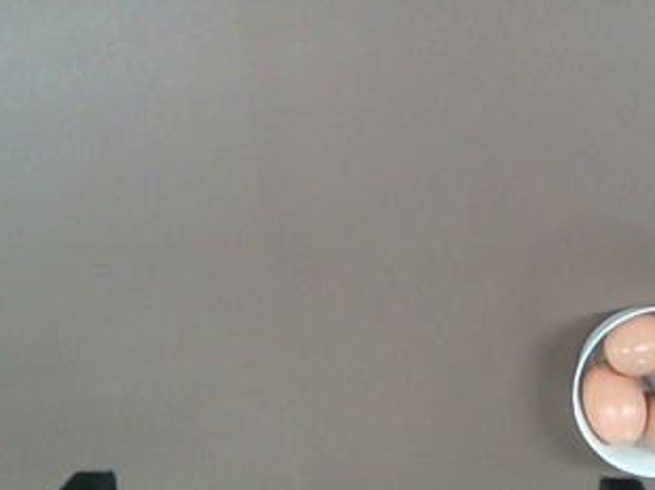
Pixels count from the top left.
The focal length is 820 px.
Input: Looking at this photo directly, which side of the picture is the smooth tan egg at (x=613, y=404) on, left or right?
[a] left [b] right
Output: b
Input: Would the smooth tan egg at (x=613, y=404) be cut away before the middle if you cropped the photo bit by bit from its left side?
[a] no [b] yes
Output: a
